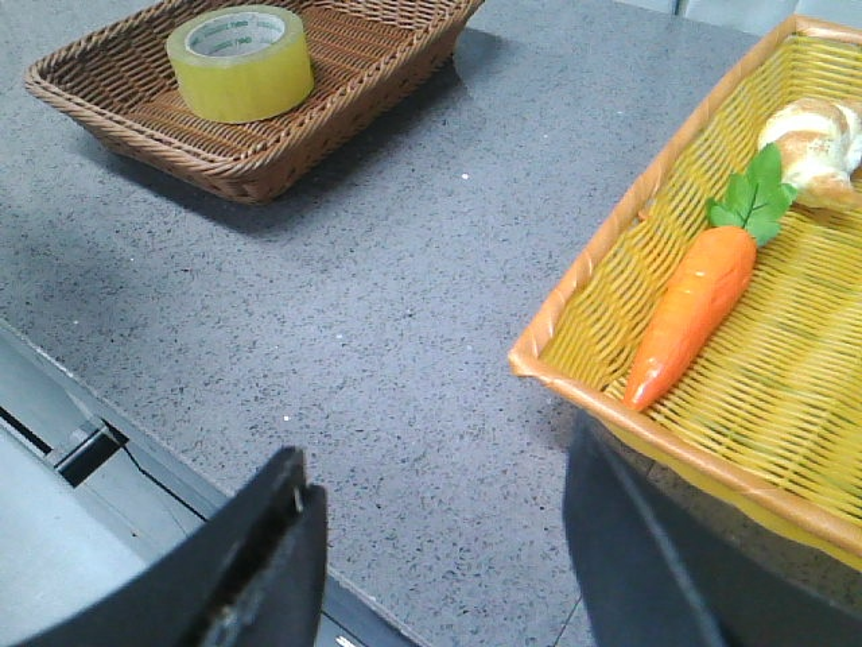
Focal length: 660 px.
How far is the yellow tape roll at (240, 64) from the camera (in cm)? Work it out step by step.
Physical size ≈ 10.4 cm
Edges: (176, 77), (306, 51)
Apparent size = √((306 − 176)² + (77 − 51)²) = 133 px
Distance = focal length × physical size / apparent size = 660 × 10.4 / 133 = 51.6 cm
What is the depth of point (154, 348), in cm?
40.6
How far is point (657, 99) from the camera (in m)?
0.573
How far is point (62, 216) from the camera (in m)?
0.495
